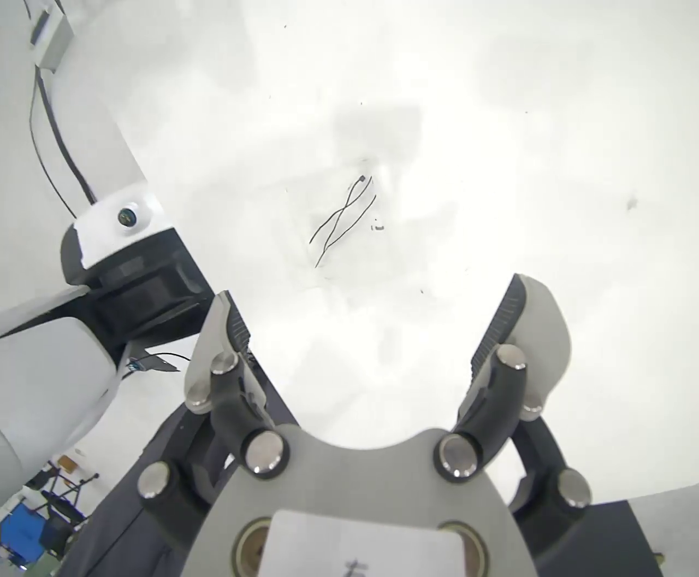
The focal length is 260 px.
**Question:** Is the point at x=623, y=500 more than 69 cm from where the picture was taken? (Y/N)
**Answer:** N

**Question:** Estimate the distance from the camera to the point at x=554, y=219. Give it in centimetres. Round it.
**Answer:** 21

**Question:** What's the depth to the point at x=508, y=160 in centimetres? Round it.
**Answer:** 20

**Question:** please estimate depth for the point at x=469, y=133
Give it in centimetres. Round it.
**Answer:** 19

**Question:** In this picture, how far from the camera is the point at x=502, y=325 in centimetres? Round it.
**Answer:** 9

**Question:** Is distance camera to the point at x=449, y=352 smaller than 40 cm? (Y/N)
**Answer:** Y

